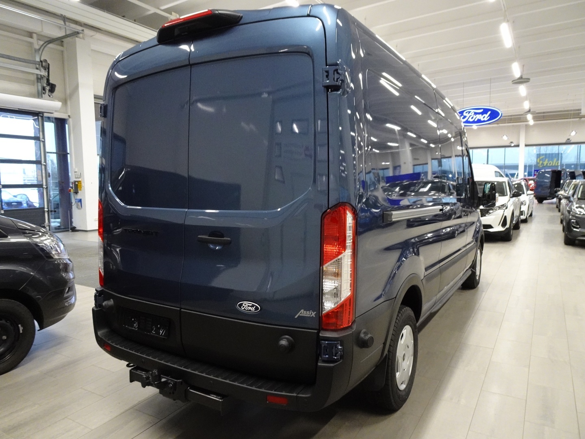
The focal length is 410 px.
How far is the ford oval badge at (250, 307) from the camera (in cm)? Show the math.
Opposite edges: (236, 305), (260, 308)
Real size ≈ 12.5 cm
Apparent size = √((260 - 236)² + (308 - 305)²) = 24 px
Depth = focal length · real size / apparent size = 410 · 12.5 / 24 = 213.5 cm
